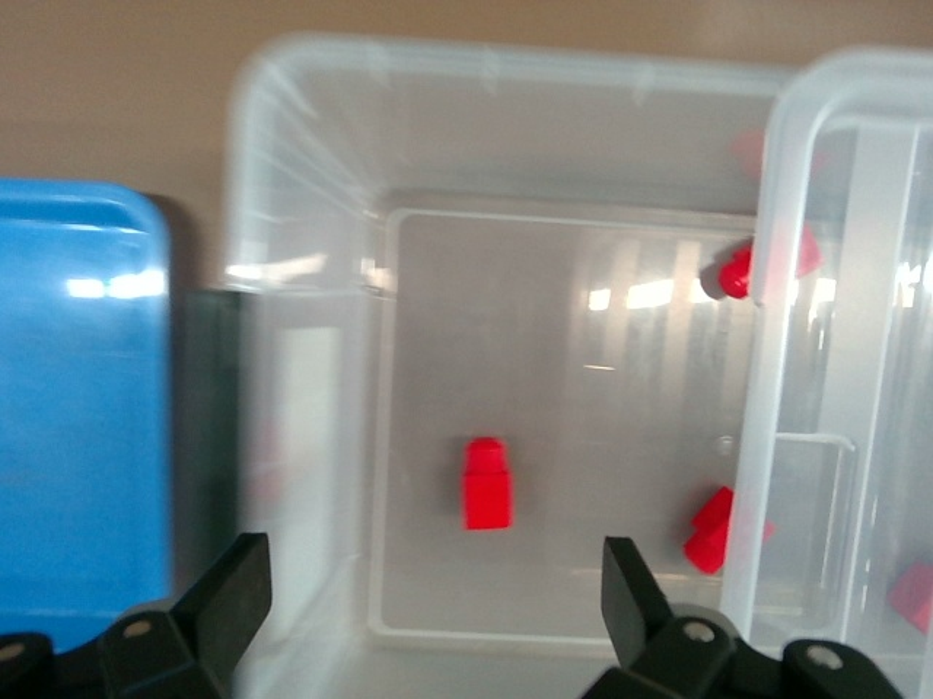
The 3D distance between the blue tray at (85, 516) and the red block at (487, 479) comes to twelve inches.
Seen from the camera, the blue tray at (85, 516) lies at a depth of sixteen inches.
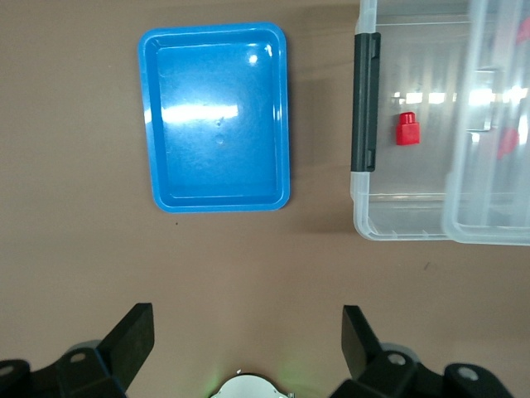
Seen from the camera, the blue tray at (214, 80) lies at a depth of twenty-three inches.
